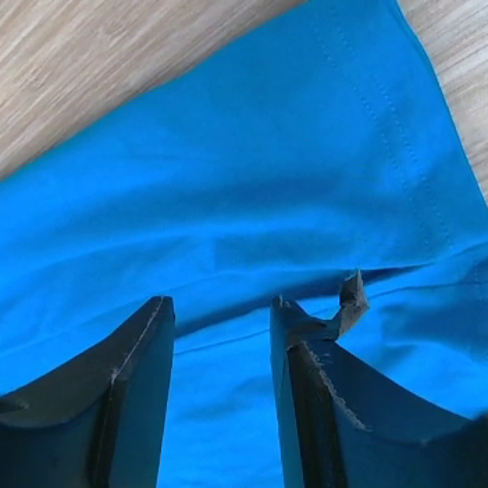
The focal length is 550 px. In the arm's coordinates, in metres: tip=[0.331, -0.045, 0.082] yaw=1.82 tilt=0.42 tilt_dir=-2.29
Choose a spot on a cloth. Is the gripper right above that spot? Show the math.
Cloth: at (301, 161)
Spot straight below the gripper: (265, 205)
Gap right in the image ≈ 0.012 m
Gap up in the image ≈ 0.018 m
Image right, in the arm's axes = (cos(yaw), sin(yaw)) = (cos(1.82), sin(1.82)) = (-0.247, 0.969)
Image up, in the arm's axes = (-sin(yaw), cos(yaw)) = (-0.969, -0.247)
Move = gap right × image right + gap up × image up = 0.012 × (-0.247, 0.969) + 0.018 × (-0.969, -0.247) = (-0.020, 0.007) m
New position = tip + move = (0.331, -0.045) + (-0.020, 0.007) = (0.311, -0.038) m
Length of the move = √((-0.020)² + 0.007²) = 0.021 m
Lined up (within 0.02 m)? 0.021 ≥ 0.02, so no
